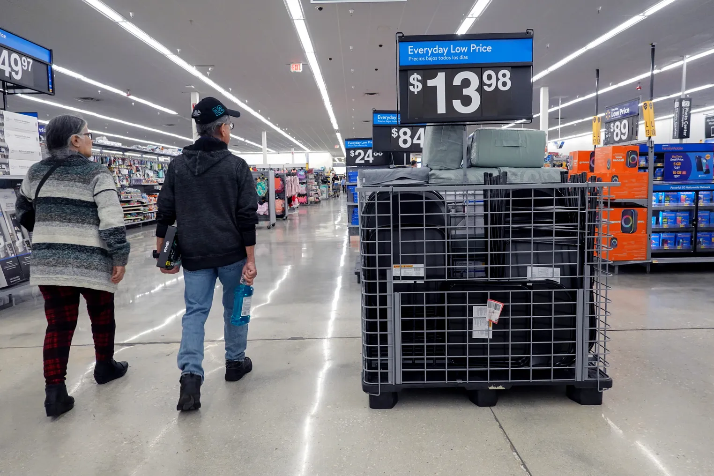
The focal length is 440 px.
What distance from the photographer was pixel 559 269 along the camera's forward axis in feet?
6.93

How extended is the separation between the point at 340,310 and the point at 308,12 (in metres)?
6.69

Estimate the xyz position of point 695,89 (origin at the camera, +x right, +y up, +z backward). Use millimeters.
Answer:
(11822, 5188, -15500)

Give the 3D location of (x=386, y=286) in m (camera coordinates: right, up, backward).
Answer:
(0.14, -0.24, -2.14)

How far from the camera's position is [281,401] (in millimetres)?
2271

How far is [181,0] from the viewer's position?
773cm

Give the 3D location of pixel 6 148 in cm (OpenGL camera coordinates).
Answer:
(-347, 88, -439)

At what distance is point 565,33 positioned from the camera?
31.8ft

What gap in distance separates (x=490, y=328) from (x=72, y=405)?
2117 millimetres

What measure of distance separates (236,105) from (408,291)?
1705cm

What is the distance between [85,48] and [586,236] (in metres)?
12.0

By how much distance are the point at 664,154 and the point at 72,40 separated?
11.5 metres

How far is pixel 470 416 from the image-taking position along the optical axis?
206 cm

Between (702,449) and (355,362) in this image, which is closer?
(702,449)

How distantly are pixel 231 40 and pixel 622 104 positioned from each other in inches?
328

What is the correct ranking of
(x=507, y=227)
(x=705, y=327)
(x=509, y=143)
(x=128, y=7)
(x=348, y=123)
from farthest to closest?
(x=348, y=123) > (x=128, y=7) > (x=705, y=327) > (x=509, y=143) > (x=507, y=227)

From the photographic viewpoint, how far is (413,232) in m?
2.10

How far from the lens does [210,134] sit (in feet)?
7.61

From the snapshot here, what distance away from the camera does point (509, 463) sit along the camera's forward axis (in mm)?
1702

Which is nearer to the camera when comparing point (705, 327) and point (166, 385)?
point (166, 385)

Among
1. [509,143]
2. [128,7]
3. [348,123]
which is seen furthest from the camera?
[348,123]

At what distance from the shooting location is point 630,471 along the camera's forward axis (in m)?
1.63

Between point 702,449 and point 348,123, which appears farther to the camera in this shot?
point 348,123
